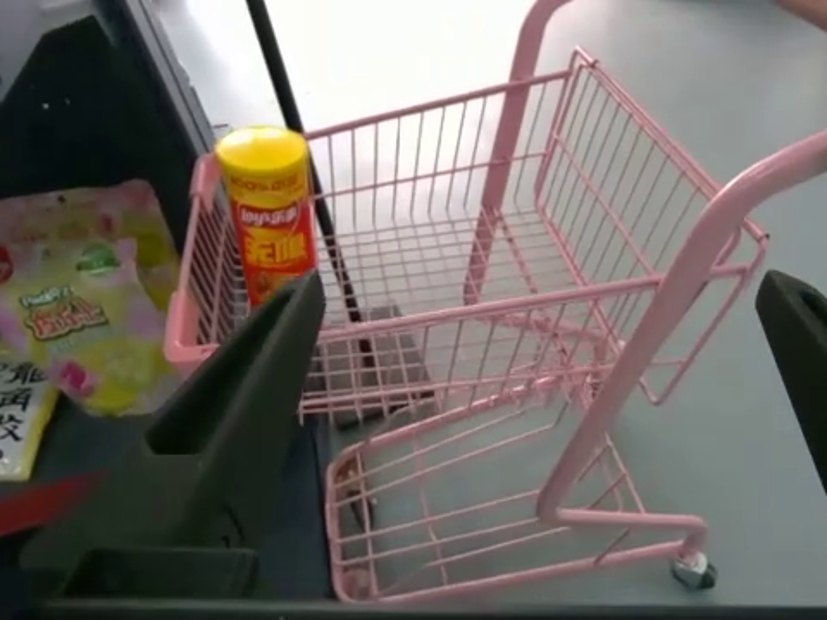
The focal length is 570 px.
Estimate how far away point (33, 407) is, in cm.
63.1
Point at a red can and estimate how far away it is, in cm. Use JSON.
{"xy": [269, 205], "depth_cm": 45.9}
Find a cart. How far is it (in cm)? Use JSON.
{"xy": [755, 190], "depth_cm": 38.2}
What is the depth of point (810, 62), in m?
2.542
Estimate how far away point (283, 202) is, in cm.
46.2
